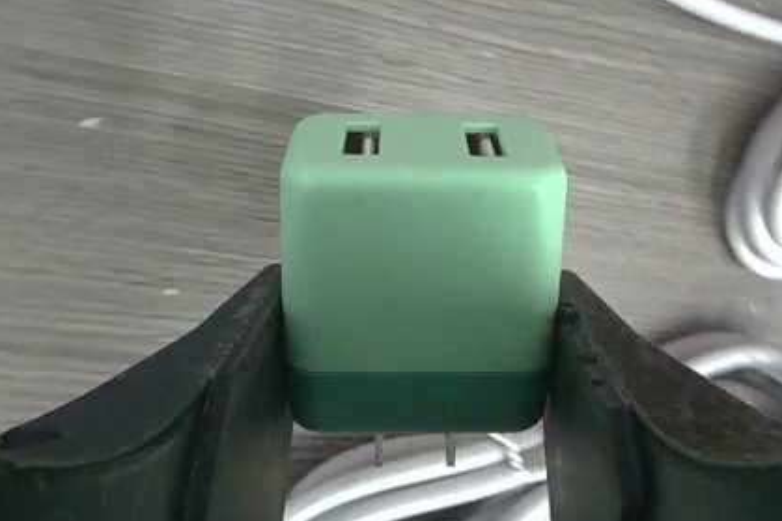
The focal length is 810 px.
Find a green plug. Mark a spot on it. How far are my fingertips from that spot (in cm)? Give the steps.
Where the fingertips would meet: pixel (413, 294), depth ~ 14.9 cm
Green plug: pixel (418, 193), depth ~ 11.2 cm
Ahead = object depth - fingertip depth = 11.2 - 14.9 = -3.7 cm
Right of the fingertips ~ 0.1 cm
Down from the fingertips ~ -1.8 cm
Straight-line distance = sqrt(ahead**2 + right**2 + down**2) = sqrt((-3.7)**2 + 0.1**2 + (-1.8)**2) = 4.1 cm
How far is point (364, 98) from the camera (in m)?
0.214
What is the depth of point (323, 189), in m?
0.113
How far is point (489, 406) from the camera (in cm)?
12.4
